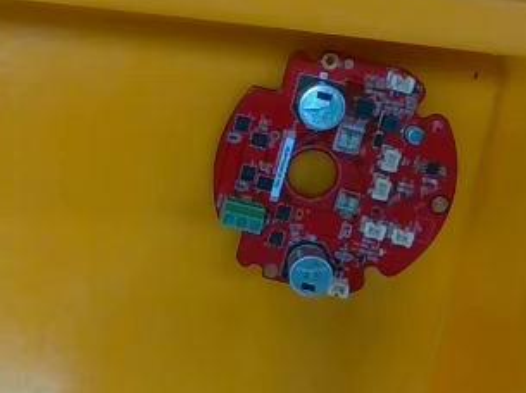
In reality, the round red circuit board is 91 millimetres wide.
The photo places the round red circuit board at a depth of 261 millimetres.
